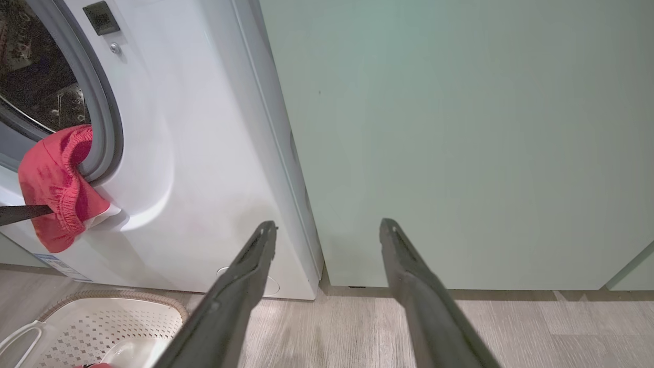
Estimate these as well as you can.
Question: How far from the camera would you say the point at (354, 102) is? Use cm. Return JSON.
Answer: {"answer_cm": 21}

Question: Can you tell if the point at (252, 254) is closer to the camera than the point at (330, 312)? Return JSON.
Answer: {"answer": true}

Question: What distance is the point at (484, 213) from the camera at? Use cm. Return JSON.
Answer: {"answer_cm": 28}

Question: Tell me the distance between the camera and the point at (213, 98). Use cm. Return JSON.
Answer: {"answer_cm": 22}

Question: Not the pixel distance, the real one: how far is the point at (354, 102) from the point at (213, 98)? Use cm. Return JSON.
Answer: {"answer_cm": 12}

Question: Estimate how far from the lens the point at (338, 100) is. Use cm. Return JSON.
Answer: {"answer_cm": 21}

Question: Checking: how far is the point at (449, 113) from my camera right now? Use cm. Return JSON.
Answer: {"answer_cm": 21}

